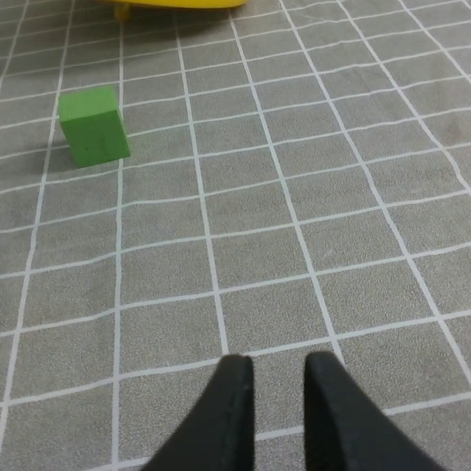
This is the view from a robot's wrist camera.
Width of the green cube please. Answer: about 0.037 meters
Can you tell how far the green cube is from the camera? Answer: about 0.383 meters
